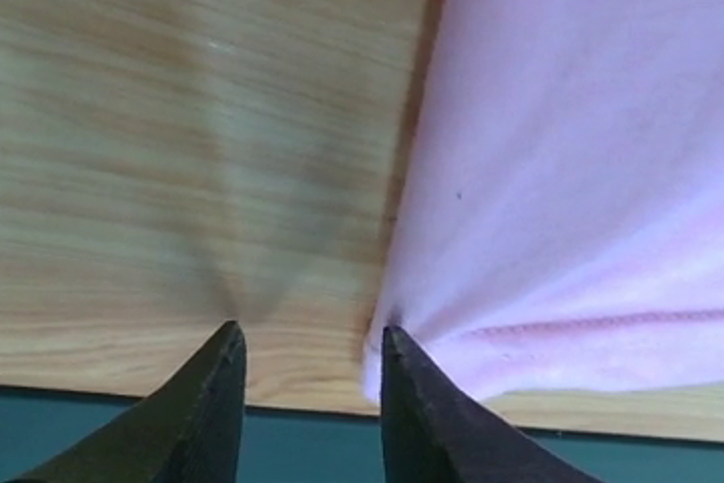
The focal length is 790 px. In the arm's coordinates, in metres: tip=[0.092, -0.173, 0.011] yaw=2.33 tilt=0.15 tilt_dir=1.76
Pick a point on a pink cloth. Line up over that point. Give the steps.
Pink cloth: pixel (678, 161)
Spot straight below the gripper: (306, 312)
Error right in the image ≈ 0.058 m
Error up in the image ≈ 0.041 m
Image right, in the arm's axes = (cos(yaw), sin(yaw)) = (cos(2.33), sin(2.33)) = (-0.688, 0.725)
Image up, in the arm's axes = (-sin(yaw), cos(yaw)) = (-0.725, -0.688)
Move = error right × image right + error up × image up = 0.058 × (-0.688, 0.725) + 0.041 × (-0.725, -0.688) = (-0.070, 0.014) m
New position = tip + move = (0.092, -0.173) + (-0.070, 0.014) = (0.022, -0.159) m
Distance to move = √((-0.070)² + 0.014²) = 0.071 m
Lined up already (within 0.02 m)? 0.071 ≥ 0.02, so no
